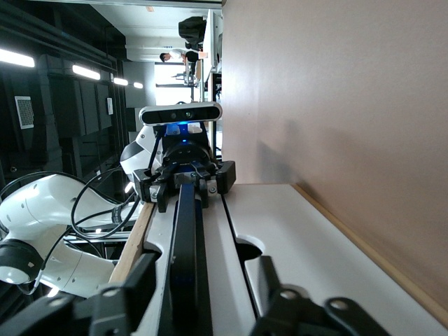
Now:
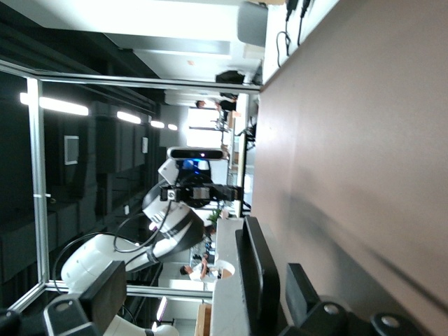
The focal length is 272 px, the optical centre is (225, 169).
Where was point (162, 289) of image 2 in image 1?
hidden
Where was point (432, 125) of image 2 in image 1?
out of view
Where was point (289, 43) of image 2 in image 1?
out of view
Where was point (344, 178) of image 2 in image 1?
out of view
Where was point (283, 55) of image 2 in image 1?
out of view
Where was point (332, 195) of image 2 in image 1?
[303, 36]
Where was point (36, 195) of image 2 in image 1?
out of view
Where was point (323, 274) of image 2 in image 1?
[297, 139]
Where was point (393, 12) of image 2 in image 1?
out of view
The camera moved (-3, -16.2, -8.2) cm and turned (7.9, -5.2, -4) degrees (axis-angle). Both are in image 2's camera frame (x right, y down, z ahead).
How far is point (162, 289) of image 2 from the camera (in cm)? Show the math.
In image 1: hidden, so can't triangulate
Depth by eye ~ 150.8 cm
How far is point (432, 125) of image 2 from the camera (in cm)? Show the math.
In image 1: out of view, so can't triangulate
Depth by eye ~ 24.2 cm
